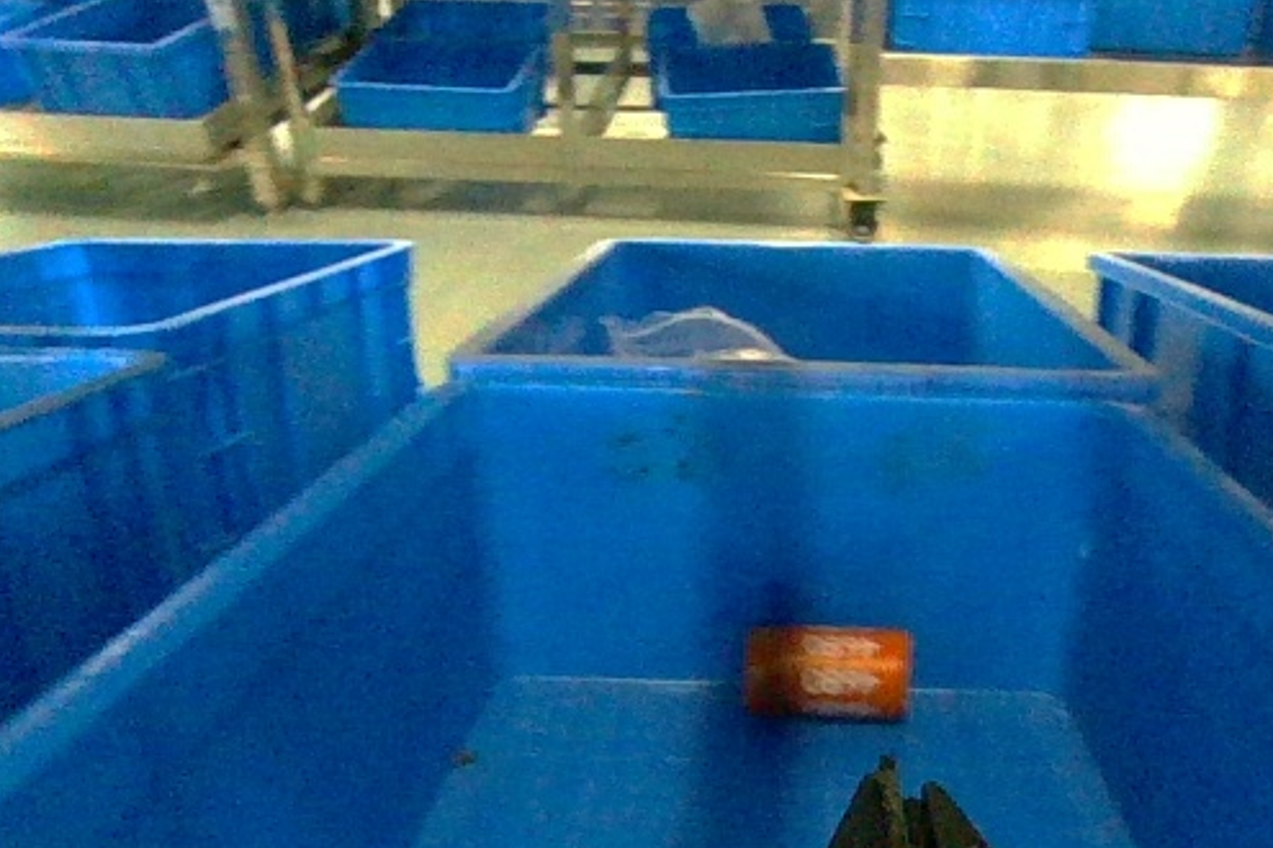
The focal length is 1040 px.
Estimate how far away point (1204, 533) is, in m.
0.372
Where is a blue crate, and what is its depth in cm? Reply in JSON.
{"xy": [237, 702], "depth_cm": 27.9}
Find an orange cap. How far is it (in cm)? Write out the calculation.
Position in the image: (831, 674)
Edges: (744, 669), (911, 675)
Span in the image = √((911 - 744)² + (675 - 669)²) = 167 px
Physical span ≈ 7.8 cm
Distance from the camera = focal length · physical span / span in the image = 1040 · 7.8 / 167 = 48.6 cm
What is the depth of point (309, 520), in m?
0.322
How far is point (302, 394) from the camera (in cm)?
71.0
